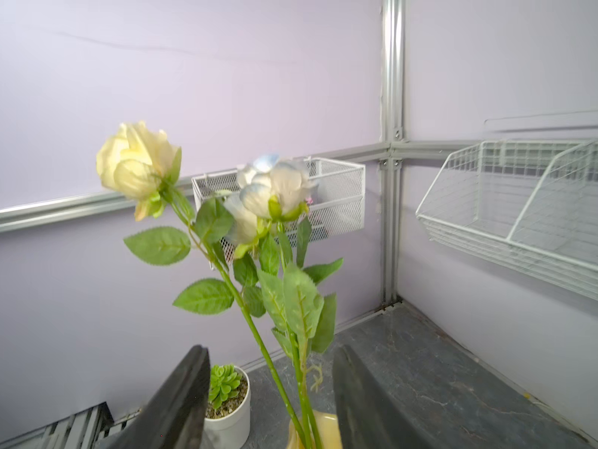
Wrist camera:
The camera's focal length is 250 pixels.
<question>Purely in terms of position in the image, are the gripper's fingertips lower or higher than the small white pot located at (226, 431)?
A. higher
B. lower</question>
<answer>A</answer>
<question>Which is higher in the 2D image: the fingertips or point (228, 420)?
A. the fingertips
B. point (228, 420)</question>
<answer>A</answer>
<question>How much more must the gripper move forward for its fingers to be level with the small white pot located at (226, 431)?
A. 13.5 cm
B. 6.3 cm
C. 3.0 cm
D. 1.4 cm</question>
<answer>A</answer>
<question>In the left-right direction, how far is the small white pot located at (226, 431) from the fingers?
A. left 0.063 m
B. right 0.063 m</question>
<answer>A</answer>
